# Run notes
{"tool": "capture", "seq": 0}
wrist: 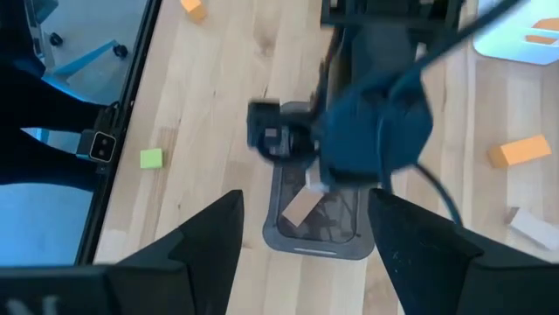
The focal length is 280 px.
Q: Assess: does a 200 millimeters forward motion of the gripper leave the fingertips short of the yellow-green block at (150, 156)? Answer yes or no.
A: yes
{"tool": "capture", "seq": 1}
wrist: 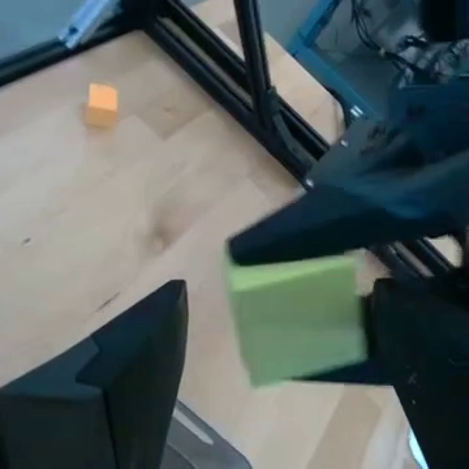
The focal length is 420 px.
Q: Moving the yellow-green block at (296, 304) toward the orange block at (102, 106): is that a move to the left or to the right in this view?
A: left
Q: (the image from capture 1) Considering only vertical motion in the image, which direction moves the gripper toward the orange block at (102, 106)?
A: up
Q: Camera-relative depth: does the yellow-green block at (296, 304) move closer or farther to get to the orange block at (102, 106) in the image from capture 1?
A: farther
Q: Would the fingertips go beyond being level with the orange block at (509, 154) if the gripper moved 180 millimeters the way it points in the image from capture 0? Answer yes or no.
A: no
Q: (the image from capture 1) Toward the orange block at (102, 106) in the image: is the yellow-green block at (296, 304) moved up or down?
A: up
